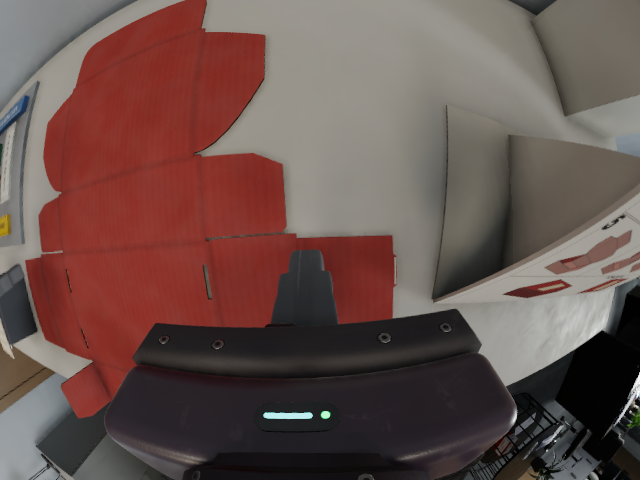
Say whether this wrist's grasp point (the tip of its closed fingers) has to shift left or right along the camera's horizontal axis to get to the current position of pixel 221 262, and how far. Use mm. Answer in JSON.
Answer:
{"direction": "left", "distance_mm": 78}

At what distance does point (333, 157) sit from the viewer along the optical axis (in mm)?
199

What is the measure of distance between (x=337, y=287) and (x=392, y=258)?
54 millimetres

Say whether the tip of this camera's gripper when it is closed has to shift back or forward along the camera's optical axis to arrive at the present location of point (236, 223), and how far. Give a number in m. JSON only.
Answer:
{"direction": "forward", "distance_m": 0.038}

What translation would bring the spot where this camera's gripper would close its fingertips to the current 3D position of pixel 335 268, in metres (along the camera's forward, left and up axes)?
(0.044, -0.022, -0.009)

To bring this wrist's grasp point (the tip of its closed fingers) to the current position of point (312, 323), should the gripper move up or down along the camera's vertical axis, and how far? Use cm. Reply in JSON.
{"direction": "down", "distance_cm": 1.7}

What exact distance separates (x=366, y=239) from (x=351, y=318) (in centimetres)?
7.2

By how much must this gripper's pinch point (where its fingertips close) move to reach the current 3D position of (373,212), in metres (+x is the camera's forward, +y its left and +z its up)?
(0.042, -0.054, 0.039)

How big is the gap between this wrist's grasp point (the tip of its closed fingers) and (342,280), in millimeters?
57

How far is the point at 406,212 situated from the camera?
206mm

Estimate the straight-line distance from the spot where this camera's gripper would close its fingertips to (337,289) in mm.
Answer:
59

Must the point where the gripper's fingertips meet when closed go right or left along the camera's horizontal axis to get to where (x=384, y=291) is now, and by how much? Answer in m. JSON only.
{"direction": "right", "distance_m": 0.066}

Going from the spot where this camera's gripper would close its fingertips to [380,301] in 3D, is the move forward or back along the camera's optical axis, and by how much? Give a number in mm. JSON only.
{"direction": "forward", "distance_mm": 48}

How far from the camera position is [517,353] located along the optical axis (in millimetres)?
230

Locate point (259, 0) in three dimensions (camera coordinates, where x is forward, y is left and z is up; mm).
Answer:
(175, 67, 266)

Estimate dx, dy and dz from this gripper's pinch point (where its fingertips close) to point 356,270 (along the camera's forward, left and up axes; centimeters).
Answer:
(4.5, -4.0, -1.1)

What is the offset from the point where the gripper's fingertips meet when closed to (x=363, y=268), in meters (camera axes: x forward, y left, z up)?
(0.044, -0.046, -0.009)

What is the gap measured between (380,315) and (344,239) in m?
0.078

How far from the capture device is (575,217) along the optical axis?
0.117 metres

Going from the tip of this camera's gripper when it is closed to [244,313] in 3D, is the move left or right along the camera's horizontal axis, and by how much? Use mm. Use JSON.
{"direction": "left", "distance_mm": 60}
